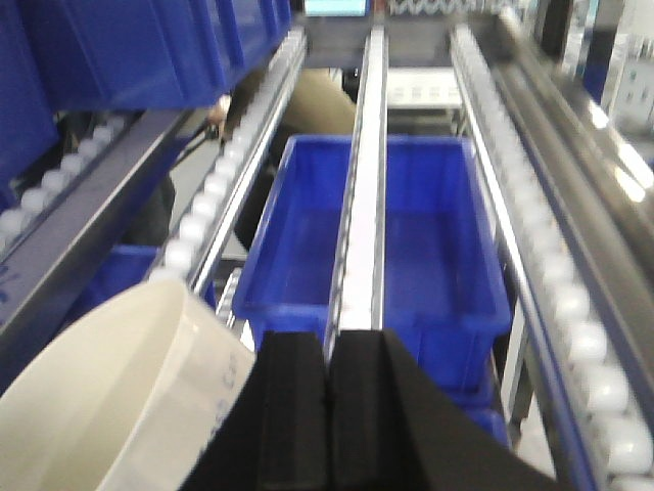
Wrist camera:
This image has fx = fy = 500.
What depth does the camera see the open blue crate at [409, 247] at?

about 940 millimeters

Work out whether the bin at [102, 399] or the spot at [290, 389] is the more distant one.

the bin at [102, 399]

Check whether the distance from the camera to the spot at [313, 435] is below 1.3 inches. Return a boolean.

false

